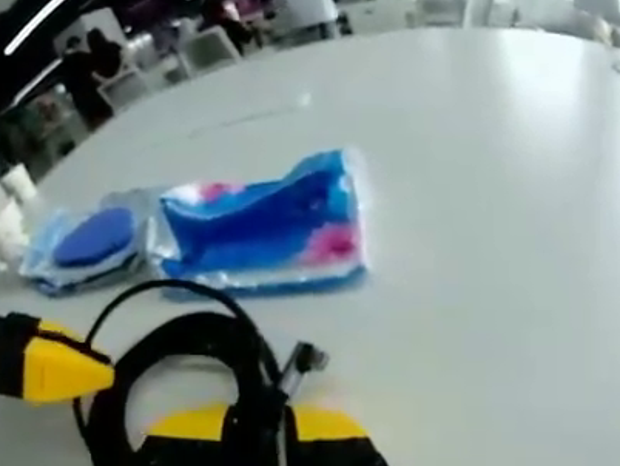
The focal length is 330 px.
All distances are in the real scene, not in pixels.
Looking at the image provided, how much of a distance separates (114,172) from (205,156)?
197mm

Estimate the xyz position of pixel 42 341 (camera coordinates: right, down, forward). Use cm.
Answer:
(-12.2, 4.9, 10.7)

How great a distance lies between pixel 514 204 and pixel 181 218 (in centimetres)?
21.8

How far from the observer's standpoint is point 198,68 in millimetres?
2285

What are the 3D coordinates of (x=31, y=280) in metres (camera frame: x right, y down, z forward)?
(-0.303, 0.046, 0.260)

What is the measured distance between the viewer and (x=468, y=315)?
136mm

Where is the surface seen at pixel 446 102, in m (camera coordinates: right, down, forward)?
(0.155, -0.144, 0.319)

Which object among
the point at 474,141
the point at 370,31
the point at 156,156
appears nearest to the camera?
the point at 474,141

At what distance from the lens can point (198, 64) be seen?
2251 mm

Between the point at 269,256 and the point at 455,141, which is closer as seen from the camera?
the point at 269,256

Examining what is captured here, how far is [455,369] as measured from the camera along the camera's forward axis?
0.390 ft

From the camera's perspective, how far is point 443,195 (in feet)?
0.669

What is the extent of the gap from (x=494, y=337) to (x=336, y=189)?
0.382 feet

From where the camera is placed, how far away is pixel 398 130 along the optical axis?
28.8 centimetres

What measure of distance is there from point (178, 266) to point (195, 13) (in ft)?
12.680

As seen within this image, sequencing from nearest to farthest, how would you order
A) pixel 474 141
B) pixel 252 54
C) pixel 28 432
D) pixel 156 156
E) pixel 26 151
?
pixel 28 432 → pixel 474 141 → pixel 156 156 → pixel 252 54 → pixel 26 151

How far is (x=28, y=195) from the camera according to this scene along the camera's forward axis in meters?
0.552

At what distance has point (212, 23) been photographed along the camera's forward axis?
210.6 centimetres

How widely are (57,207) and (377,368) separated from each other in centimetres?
52.9

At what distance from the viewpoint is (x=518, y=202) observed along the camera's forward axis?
0.598 feet

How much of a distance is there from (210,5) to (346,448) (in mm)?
3069

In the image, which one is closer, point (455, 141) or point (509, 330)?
point (509, 330)

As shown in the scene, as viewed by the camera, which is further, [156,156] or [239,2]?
[239,2]
